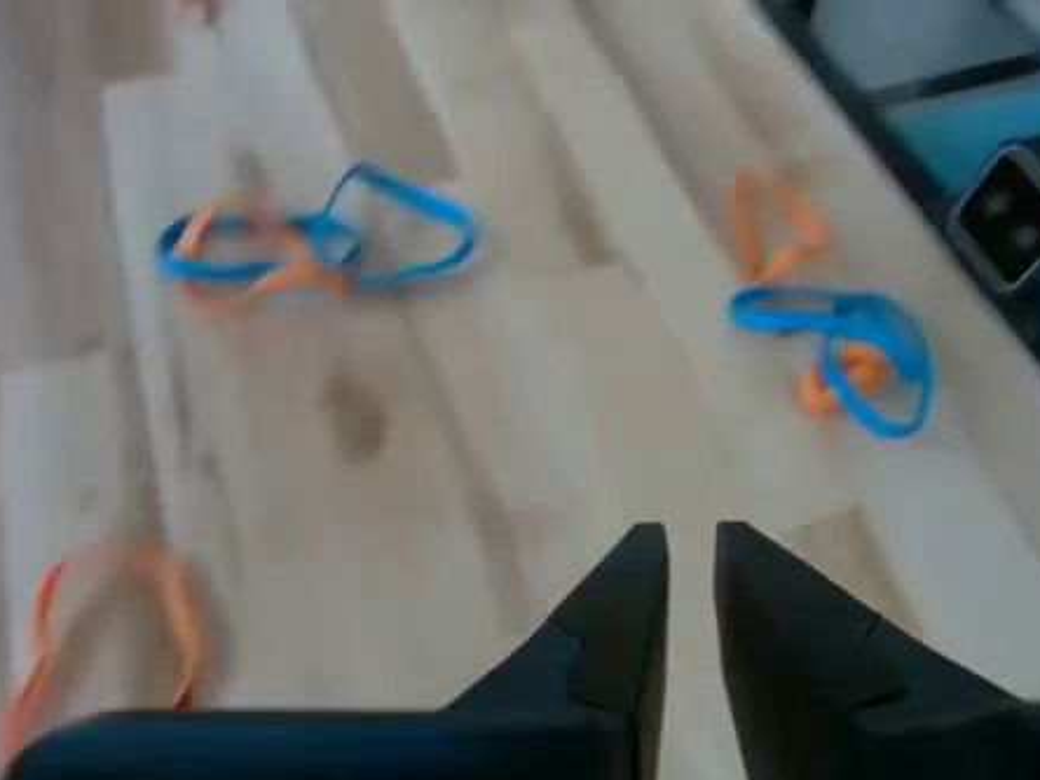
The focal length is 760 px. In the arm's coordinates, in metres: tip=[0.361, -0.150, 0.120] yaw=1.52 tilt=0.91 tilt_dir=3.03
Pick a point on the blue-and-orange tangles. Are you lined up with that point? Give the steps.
Blue-and-orange tangles: at (835, 350)
Spot straight below the gripper: (629, 729)
Error right in the picture: about 0.073 m
Error up in the picture: about 0.130 m
Picture right, in the arm's axes = (cos(yaw), sin(yaw)) = (cos(1.52), sin(1.52)) = (0.051, 0.999)
Picture up, in the arm's axes = (-sin(yaw), cos(yaw)) = (-0.999, 0.051)
Move = error right * picture right + error up * picture up = 0.073 * (0.051, 0.999) + 0.130 * (-0.999, 0.051) = (-0.126, 0.080) m
Target = tip + move = (0.361, -0.150) + (-0.126, 0.080) = (0.235, -0.070) m
Length of the move = sqrt((-0.126)^2 + 0.080^2) = 0.149 m
Lined up (within 0.02 m)? 0.149 >= 0.02, so no
